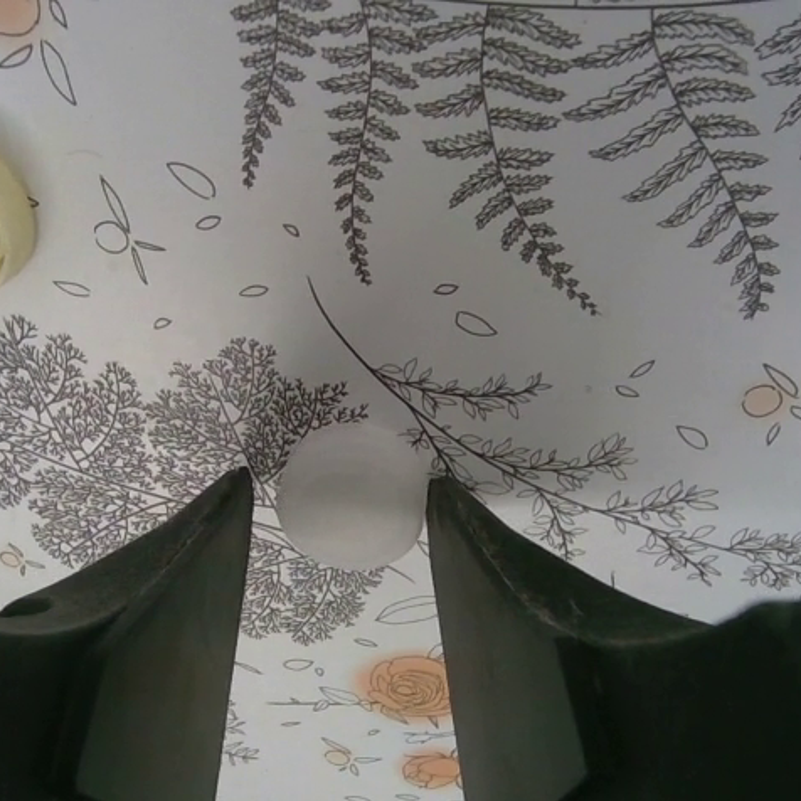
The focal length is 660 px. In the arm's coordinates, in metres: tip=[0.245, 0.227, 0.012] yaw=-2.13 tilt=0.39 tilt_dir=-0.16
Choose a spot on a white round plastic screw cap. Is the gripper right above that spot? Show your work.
White round plastic screw cap: at (354, 480)
Where the gripper would land: (337, 486)
Error right in the picture ~ 0.005 m
Error up in the picture ~ 0.008 m
Picture right, in the arm's axes = (cos(yaw), sin(yaw)) = (cos(-2.13), sin(-2.13)) = (-0.531, -0.848)
Picture up, in the arm's axes = (-sin(yaw), cos(yaw)) = (0.848, -0.531)
Move = error right * picture right + error up * picture up = 0.005 * (-0.531, -0.848) + 0.008 * (0.848, -0.531) = (0.004, -0.008) m
Goal = tip + move = (0.245, 0.227) + (0.004, -0.008) = (0.249, 0.219) m
Length of the move = sqrt(0.004**2 + (-0.008)**2) = 0.009 m
Lined up (within 0.02 m)? 0.009 < 0.02, so yes
